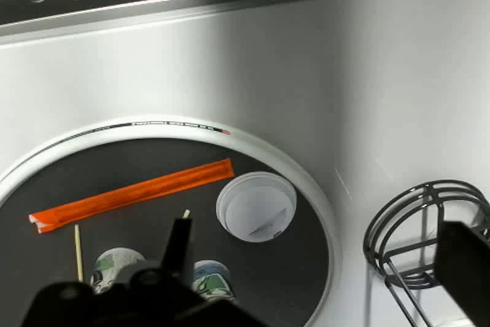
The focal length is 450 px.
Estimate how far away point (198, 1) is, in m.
0.427
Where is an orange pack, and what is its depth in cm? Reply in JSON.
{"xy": [134, 194], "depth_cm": 48.7}
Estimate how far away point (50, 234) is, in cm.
50.5
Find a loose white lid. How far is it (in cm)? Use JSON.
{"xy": [256, 208], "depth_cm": 50.2}
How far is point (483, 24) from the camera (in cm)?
44.8
